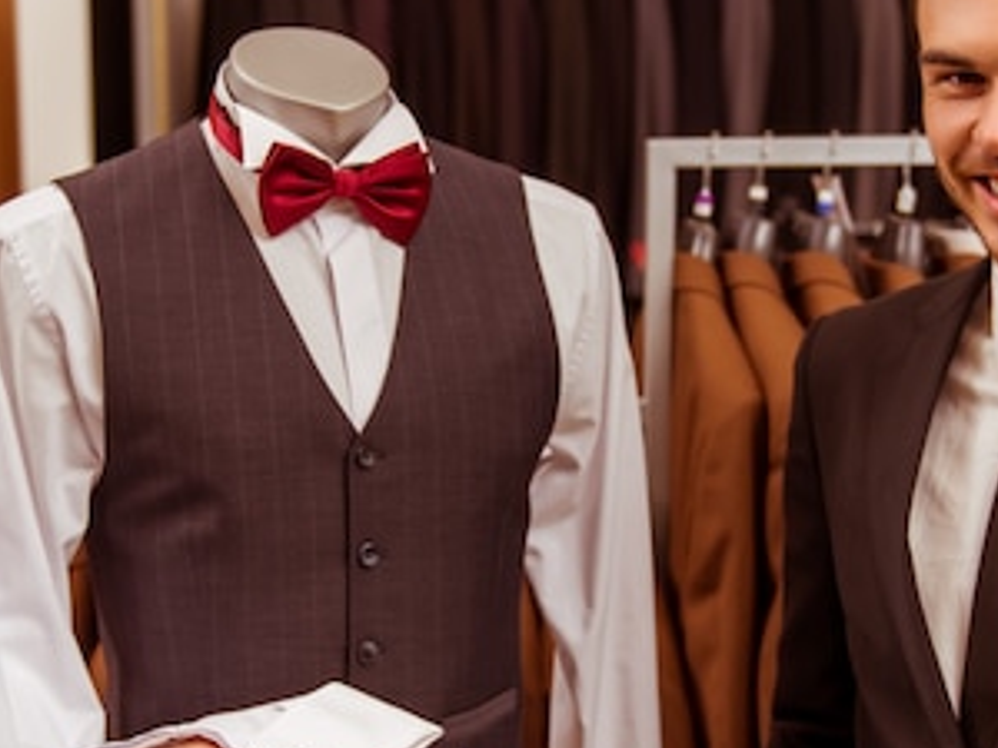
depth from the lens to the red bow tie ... 5.8 feet
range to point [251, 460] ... 5.7 feet
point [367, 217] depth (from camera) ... 5.9 feet
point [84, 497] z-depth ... 5.9 feet
